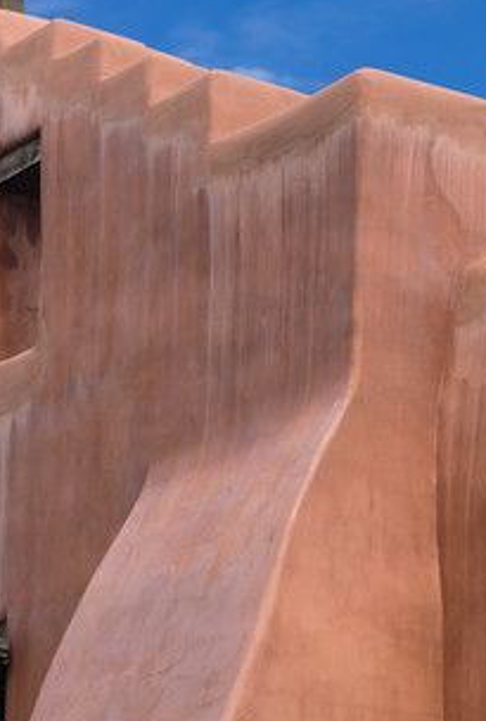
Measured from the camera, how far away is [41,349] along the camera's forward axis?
16.7m

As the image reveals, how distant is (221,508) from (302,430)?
52 centimetres

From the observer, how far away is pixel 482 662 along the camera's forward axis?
1407cm

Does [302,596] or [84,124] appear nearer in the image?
[302,596]

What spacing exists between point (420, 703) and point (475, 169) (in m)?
2.44

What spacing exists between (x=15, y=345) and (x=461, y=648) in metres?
3.97

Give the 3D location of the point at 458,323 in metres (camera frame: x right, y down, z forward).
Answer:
(0.94, -0.16, 14.71)

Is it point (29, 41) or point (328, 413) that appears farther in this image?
point (29, 41)

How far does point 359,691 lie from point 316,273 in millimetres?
1910

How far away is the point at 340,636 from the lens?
14099mm

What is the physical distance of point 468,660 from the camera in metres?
14.2

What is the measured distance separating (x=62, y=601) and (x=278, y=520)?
221 cm

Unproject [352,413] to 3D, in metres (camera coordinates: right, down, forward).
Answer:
(0.47, 0.23, 14.39)

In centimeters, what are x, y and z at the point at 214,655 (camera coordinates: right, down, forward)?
(-12, 123, 1406)

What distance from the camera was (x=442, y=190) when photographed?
14.9 meters

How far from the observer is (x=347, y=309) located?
1455 cm

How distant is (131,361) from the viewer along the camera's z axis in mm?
15942

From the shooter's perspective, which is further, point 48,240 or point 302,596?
point 48,240

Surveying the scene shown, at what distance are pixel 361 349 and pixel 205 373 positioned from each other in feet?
3.76

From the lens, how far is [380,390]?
1449 cm

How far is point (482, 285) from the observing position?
14.7 m
